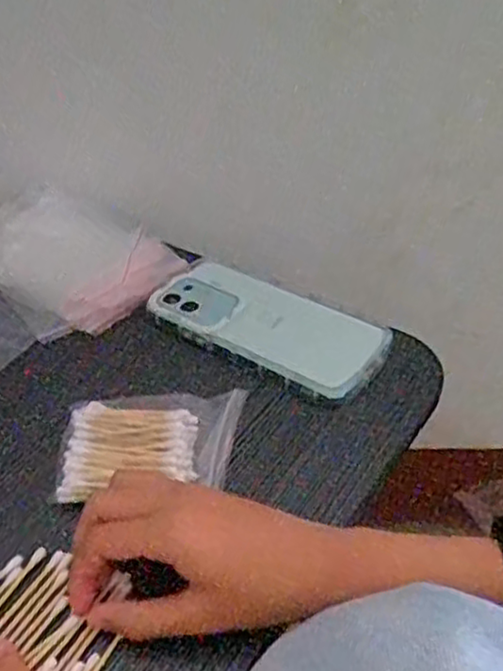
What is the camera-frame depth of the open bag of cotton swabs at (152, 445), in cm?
41.7
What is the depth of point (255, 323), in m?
0.490
